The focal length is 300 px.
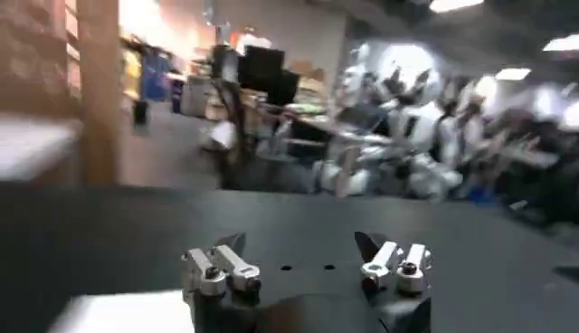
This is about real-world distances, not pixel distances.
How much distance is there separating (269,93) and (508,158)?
9.090 ft

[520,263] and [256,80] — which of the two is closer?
[520,263]

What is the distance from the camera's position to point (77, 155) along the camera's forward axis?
1038 mm

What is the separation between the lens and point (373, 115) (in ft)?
6.63

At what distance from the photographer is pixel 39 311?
279 millimetres

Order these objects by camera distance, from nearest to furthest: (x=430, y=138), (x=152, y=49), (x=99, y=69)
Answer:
(x=99, y=69)
(x=430, y=138)
(x=152, y=49)

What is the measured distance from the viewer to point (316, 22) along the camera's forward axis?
6122 mm

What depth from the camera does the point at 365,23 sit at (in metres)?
6.18

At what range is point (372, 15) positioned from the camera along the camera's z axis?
20.130 feet

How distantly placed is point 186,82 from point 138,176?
12.588 feet

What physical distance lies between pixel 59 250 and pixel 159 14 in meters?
6.37

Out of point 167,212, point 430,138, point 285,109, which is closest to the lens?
point 167,212

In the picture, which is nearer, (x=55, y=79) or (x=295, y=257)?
(x=295, y=257)

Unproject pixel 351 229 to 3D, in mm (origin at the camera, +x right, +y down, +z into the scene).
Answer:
(117, 114, 545)

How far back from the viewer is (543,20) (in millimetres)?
4938

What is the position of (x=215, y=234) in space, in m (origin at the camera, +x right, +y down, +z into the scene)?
(-0.108, 0.103, 0.453)

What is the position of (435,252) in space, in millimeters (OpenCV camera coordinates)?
(255, 148, 511)

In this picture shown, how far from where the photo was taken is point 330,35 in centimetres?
621.3

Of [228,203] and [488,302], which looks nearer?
[488,302]

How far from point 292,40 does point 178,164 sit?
4.12 meters

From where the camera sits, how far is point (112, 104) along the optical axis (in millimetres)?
953

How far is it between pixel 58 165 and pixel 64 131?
0.610 feet

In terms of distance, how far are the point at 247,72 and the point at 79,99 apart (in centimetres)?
150.1
